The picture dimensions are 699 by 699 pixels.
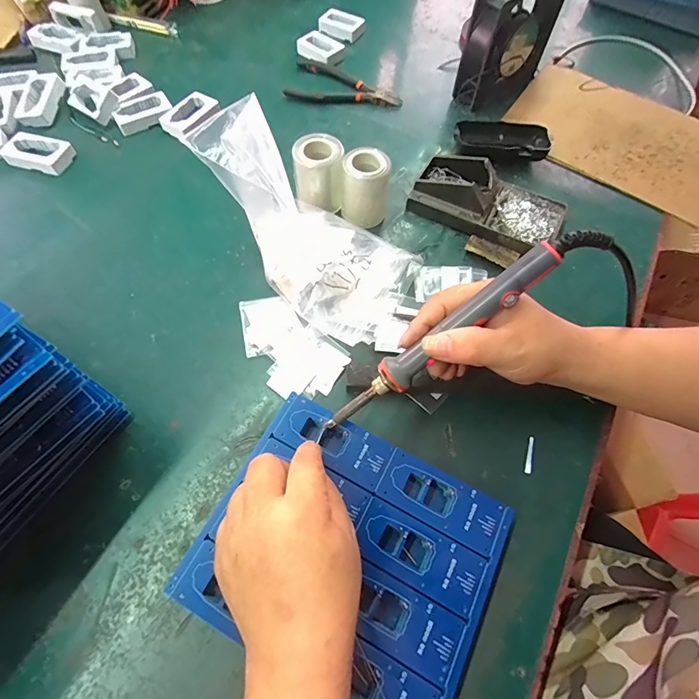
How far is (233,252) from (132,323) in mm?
120

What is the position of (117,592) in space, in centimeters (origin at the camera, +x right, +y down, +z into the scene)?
(-16.4, 17.1, 28.2)

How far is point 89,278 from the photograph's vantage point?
0.397m

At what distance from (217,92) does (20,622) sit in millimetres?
604

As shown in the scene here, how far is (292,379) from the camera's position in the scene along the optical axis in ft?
1.159

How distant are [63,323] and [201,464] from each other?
196mm

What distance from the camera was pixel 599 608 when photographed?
13.53 inches

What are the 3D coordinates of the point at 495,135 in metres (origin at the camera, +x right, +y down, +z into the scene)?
(0.179, -0.263, 0.491)

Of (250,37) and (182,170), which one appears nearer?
(182,170)

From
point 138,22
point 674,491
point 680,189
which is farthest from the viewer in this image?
point 674,491

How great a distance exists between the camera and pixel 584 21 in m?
0.706

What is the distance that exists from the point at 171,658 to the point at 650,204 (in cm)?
63.1

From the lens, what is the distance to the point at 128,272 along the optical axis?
0.402 meters

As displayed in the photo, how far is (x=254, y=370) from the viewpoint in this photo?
0.359 m

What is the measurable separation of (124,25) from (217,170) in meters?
0.444

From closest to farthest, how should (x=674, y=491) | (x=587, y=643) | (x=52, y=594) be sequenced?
(x=52, y=594) < (x=587, y=643) < (x=674, y=491)

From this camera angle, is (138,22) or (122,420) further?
(138,22)

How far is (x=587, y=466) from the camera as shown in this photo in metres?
0.330

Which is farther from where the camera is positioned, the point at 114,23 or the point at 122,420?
the point at 114,23

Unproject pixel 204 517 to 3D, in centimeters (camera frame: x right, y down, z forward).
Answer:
(-11.1, 12.9, 30.6)

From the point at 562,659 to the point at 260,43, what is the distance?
0.816 m

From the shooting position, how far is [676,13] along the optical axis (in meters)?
0.639

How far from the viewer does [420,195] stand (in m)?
0.440
